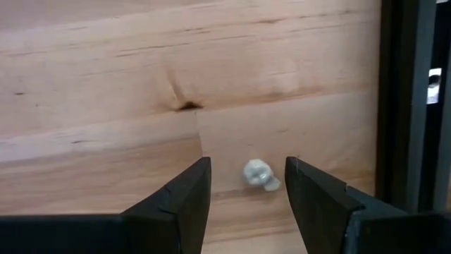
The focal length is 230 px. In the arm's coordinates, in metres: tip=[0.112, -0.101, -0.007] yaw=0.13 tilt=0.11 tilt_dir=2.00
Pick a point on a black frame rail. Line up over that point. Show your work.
Black frame rail: at (402, 106)
Going straight down, the gripper lands at: (251, 160)
Gap right in the picture: about 0.065 m
Gap up in the picture: about 0.029 m
Picture right, in the arm's axes = (cos(yaw), sin(yaw)) = (cos(0.13), sin(0.13)) = (0.992, 0.130)
Picture up, in the arm's axes = (-sin(yaw), cos(yaw)) = (-0.130, 0.992)
Move = gap right * picture right + gap up * picture up = 0.065 * (0.992, 0.130) + 0.029 * (-0.130, 0.992) = (0.061, 0.037) m
New position = tip + move = (0.112, -0.101) + (0.061, 0.037) = (0.173, -0.064) m
Length of the move = sqrt(0.061^2 + 0.037^2) = 0.071 m
Lined up before the move (within 0.02 m)? 0.071 >= 0.02, so no
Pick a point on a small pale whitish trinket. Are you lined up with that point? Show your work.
Small pale whitish trinket: at (260, 175)
Going straight down, the gripper lands at: (251, 160)
Gap right in the picture: about 0.005 m
Gap up in the picture: about -0.009 m
Picture right, in the arm's axes = (cos(yaw), sin(yaw)) = (cos(0.13), sin(0.13)) = (0.992, 0.130)
Picture up, in the arm's axes = (-sin(yaw), cos(yaw)) = (-0.130, 0.992)
Move = gap right * picture right + gap up * picture up = 0.005 * (0.992, 0.130) + (-0.009) * (-0.130, 0.992) = (0.006, -0.008) m
New position = tip + move = (0.112, -0.101) + (0.006, -0.008) = (0.118, -0.109) m
Length of the move = sqrt(0.006^2 + (-0.008)^2) = 0.010 m
Lined up (within 0.02 m)? 0.010 < 0.02, so yes
